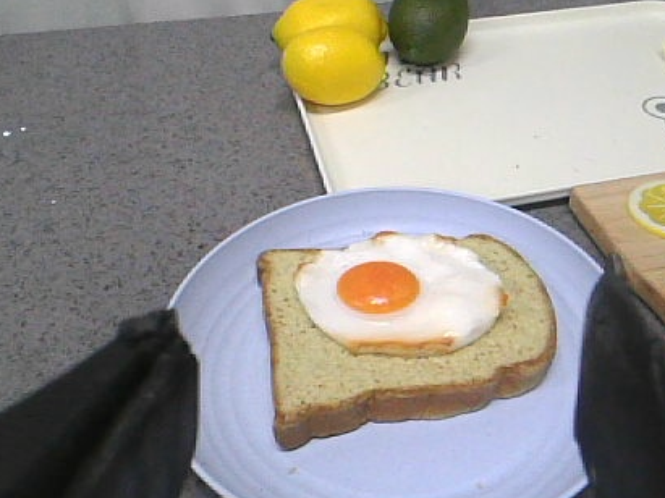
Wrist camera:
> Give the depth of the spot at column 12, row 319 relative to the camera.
approx. 44.7 centimetres
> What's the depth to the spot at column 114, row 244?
approx. 49.2 centimetres
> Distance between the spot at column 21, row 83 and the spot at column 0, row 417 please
approx. 63.7 centimetres
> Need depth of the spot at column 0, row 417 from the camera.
approx. 8.4 centimetres
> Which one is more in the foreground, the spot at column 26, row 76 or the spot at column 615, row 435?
the spot at column 615, row 435
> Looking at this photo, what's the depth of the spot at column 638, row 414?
approx. 9.4 centimetres
